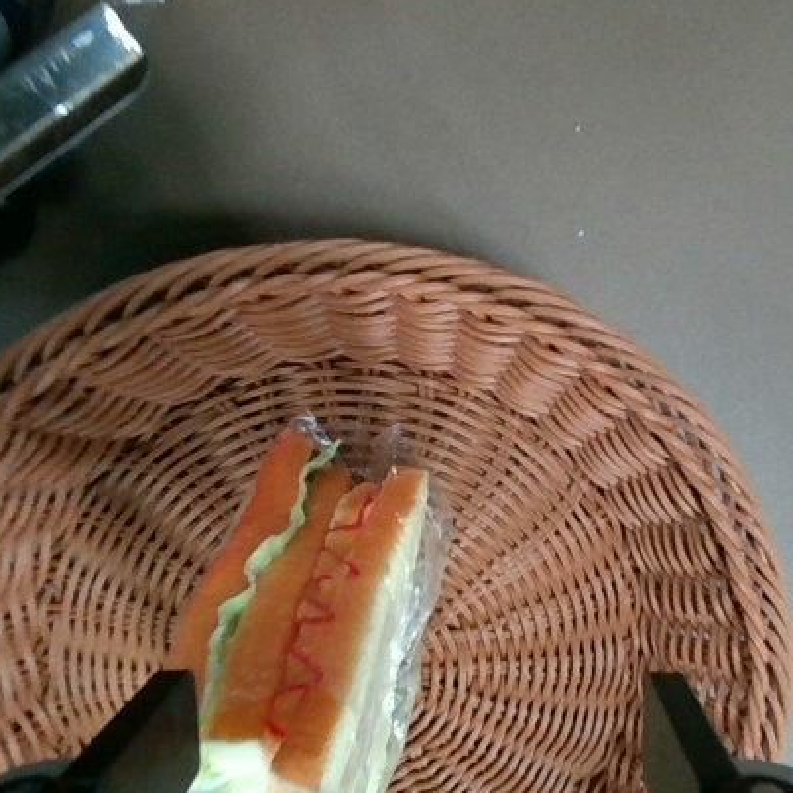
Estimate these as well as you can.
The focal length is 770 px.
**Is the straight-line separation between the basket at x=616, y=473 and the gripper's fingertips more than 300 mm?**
nope

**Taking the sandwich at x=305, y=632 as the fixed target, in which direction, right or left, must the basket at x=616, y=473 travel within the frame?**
left

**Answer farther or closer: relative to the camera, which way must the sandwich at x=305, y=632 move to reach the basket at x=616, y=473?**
farther

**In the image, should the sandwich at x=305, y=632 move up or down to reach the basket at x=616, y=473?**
up

